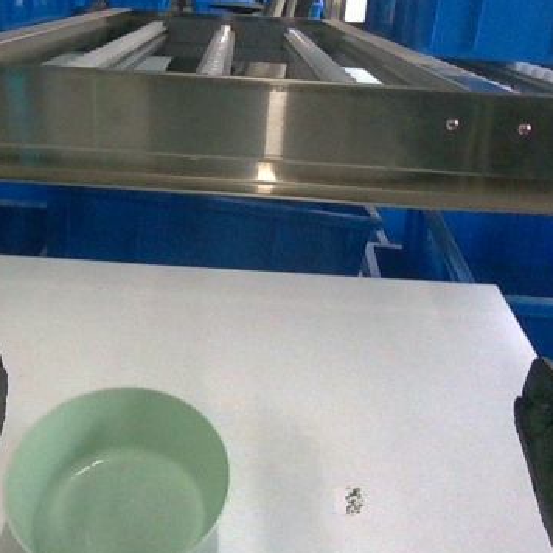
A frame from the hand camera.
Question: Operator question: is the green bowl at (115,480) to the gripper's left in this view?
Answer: Yes

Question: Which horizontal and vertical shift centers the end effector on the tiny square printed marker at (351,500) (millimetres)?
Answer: Aligning the claw with the tiny square printed marker at (351,500) in the gripper's frame takes 77 mm right and 265 mm down.

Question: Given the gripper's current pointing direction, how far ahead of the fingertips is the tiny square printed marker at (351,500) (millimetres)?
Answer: For the fingertips to be even with the tiny square printed marker at (351,500), the arm must advance 170 mm.

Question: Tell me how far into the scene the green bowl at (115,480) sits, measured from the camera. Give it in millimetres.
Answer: The green bowl at (115,480) sits 383 mm from the camera.

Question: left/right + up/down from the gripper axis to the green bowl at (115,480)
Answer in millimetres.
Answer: In the gripper frame, pointing the fingers straight at the green bowl at (115,480) calls for a shift of 67 mm left and 256 mm down.

